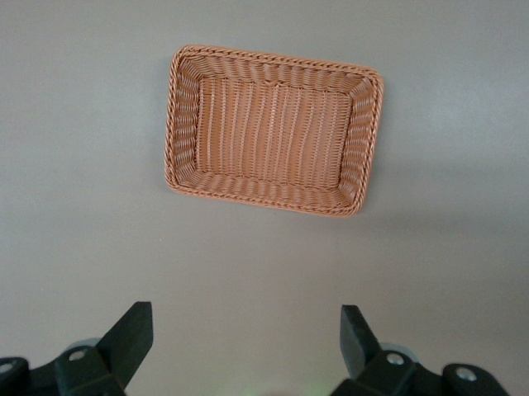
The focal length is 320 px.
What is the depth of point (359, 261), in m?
0.624
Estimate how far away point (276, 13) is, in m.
0.551
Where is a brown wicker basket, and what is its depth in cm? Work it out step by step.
Location: (270, 129)
Endpoints: (167, 116), (373, 144)
Size in the image = √((373 − 167)² + (144 − 116)²) = 208 px
Physical size ≈ 34.3 cm
Distance = focal length × physical size ÷ size in the image = 320 × 34.3 ÷ 208 = 52.8 cm
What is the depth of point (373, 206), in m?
0.601
